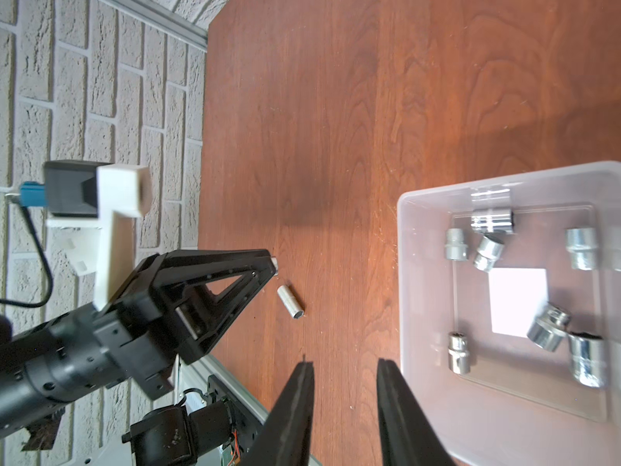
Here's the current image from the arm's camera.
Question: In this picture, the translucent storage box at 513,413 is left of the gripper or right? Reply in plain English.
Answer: My answer: right.

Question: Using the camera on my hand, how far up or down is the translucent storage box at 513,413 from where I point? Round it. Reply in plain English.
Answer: Shift 4 inches down to line up.

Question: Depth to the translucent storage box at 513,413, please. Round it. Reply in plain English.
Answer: It's 7 inches away.

